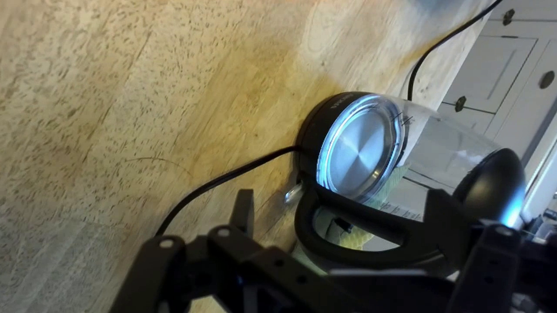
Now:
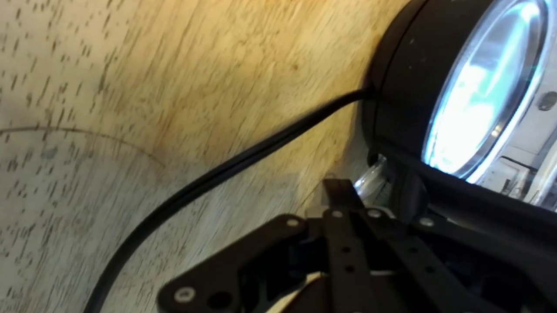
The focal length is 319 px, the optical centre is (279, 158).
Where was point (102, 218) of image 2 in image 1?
[165, 198]
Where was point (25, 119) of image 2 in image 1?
[148, 154]
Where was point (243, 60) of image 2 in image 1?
[230, 132]
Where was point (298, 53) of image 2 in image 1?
[257, 129]
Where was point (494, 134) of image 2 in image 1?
[374, 176]
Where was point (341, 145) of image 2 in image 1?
[284, 175]
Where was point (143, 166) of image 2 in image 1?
[184, 176]
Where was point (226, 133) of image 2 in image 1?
[221, 164]
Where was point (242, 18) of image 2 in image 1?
[231, 116]
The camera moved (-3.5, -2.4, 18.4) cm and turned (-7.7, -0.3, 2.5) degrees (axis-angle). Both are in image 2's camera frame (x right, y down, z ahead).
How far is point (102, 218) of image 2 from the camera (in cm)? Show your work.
In image 1: (165, 198)
Lens distortion: small
Corrected for the turn = (165, 198) rotated by (7.7, 0.3, -2.5) degrees = (169, 160)
Parallax in x = 169 - 102 = 67 px
Pixels from centre = 169 - 279 = -110 px
Depth = (focal length · move right - pixels from centre · move ahead) / parallax = (319 · (-3.5) - (-110) · 18.4) / 67 = (-1116.5 - (-2024)) / 67 = 907.5 / 67 = 13.5 cm
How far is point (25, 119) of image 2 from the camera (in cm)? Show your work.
In image 1: (148, 154)
Lens distortion: small
Corrected for the turn = (148, 154) rotated by (7.7, 0.3, -2.5) degrees = (148, 117)
Parallax in x = 148 - 25 = 123 px
Pixels from centre = 148 - 279 = -131 px
Depth = (focal length · move right - pixels from centre · move ahead) / parallax = (319 · (-3.5) - (-131) · 18.4) / 123 = (-1116.5 - (-2410.4)) / 123 = 1293.9 / 123 = 10.5 cm
